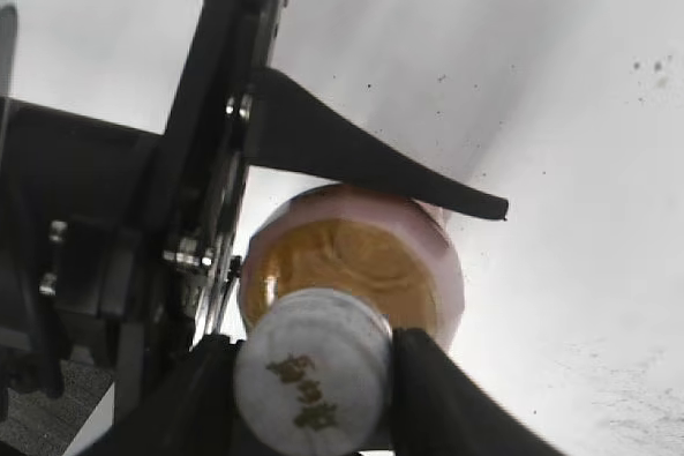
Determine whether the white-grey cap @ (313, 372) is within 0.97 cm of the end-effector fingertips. no
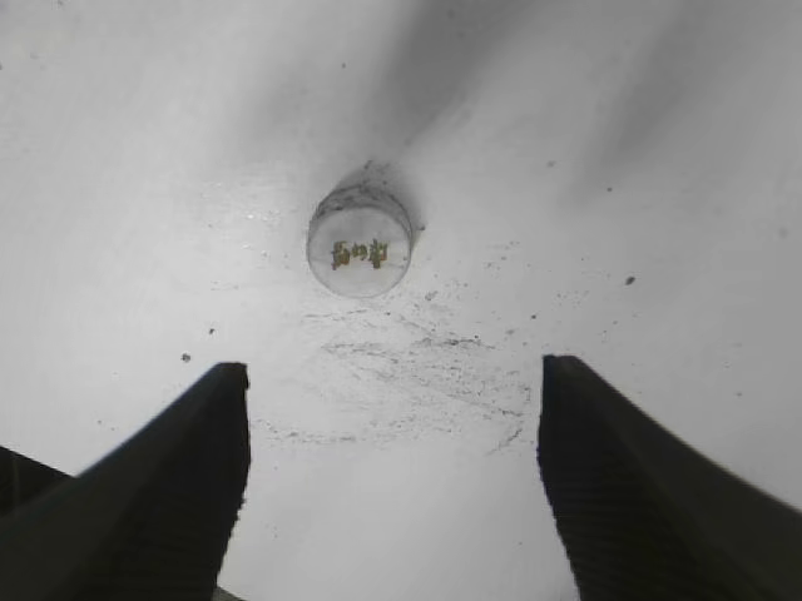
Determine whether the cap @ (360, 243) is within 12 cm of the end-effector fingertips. yes
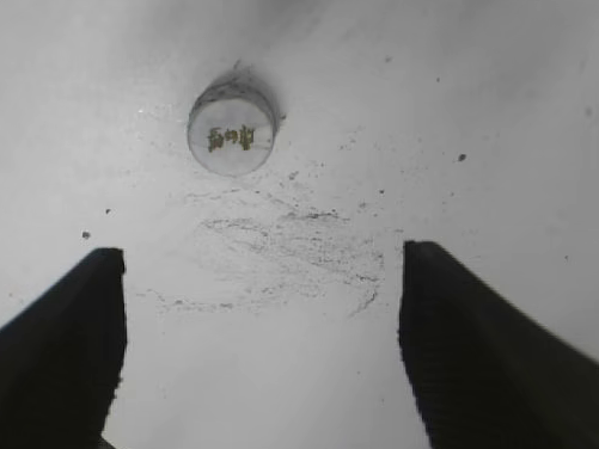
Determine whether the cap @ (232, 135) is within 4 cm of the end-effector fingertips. no
